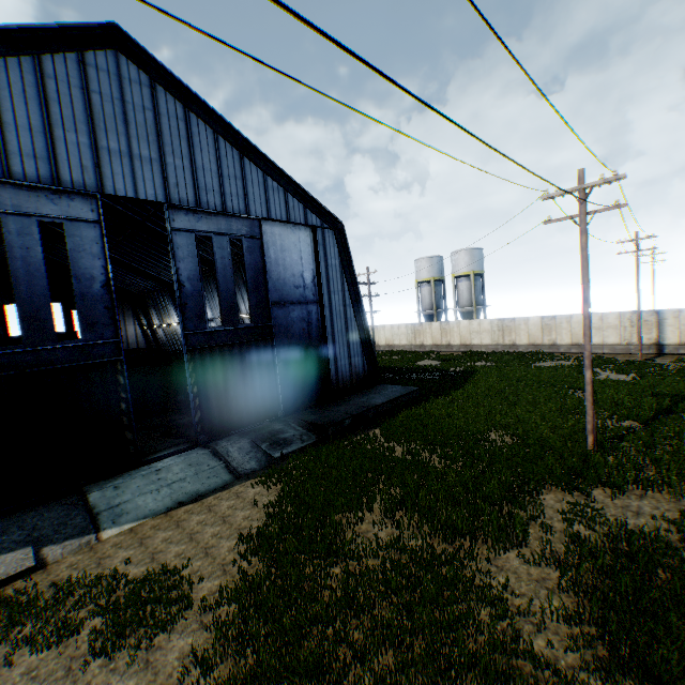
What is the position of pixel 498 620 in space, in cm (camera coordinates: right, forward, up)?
(273, 600, -487)

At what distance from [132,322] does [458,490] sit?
192ft

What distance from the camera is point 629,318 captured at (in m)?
29.4

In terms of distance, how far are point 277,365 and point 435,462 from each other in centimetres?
953

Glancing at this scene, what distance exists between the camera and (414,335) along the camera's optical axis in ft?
146

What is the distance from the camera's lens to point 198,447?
15047mm

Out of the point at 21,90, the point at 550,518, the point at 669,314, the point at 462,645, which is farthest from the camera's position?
the point at 669,314

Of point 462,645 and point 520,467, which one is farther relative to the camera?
point 520,467

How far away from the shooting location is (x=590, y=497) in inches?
376

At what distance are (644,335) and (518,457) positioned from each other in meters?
25.9

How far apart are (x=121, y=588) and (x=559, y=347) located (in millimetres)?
36829

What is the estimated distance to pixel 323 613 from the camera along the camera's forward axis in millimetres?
6477

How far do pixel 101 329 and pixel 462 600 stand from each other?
14.0m

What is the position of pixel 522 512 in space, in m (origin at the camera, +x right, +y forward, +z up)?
(5.01, 9.51, -4.71)

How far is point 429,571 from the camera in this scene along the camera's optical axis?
759 cm

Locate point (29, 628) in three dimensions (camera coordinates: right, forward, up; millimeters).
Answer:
(-6577, 7195, -6015)

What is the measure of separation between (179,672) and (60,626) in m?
2.90

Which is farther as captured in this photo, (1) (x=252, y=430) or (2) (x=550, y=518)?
(1) (x=252, y=430)

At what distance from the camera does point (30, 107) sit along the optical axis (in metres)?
11.5

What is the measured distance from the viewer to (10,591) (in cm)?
834

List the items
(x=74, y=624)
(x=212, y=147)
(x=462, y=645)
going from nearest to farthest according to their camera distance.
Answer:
(x=462, y=645) → (x=74, y=624) → (x=212, y=147)

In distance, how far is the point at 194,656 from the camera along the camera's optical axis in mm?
6176

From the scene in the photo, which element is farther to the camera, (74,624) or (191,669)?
(74,624)
